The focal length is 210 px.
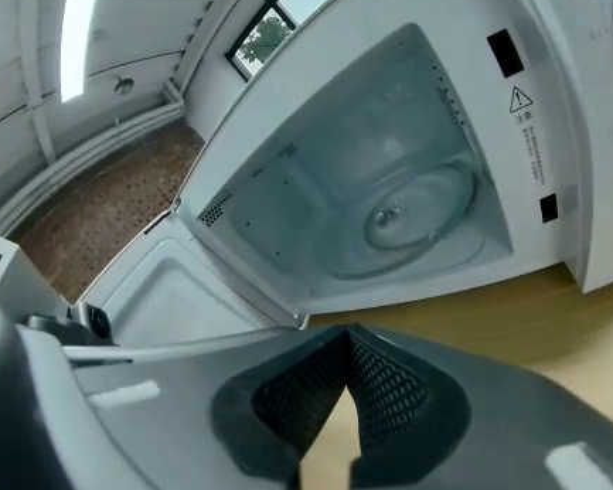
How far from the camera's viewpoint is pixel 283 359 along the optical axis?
0.079 metres

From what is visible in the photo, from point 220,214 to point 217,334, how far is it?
145 millimetres

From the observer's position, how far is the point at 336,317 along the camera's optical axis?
0.261m

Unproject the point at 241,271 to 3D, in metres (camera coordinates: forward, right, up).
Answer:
(0.271, -0.082, -0.033)

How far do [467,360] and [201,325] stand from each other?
253 mm

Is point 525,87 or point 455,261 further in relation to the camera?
point 455,261

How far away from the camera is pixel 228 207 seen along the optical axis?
0.284 meters

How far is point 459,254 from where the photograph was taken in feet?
0.472

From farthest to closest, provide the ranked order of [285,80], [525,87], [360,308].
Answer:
1. [360,308]
2. [285,80]
3. [525,87]

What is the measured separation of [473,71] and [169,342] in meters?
0.325

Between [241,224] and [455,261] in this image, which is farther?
[241,224]

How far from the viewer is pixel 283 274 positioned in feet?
1.006

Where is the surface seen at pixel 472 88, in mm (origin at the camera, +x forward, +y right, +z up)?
(65, 75, 73)

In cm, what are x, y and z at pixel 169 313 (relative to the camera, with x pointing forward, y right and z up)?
(21.7, -15.0, -7.5)

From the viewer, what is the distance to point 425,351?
0.072 m

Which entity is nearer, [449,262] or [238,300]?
[449,262]

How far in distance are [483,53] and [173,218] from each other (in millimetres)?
305

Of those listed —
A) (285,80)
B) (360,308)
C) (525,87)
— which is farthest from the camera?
(360,308)

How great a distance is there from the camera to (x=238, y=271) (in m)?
0.271

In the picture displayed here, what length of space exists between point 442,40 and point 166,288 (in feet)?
0.987

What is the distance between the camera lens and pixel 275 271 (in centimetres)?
30.0

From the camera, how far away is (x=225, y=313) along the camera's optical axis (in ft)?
0.827

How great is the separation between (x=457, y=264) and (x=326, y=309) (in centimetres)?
15.5
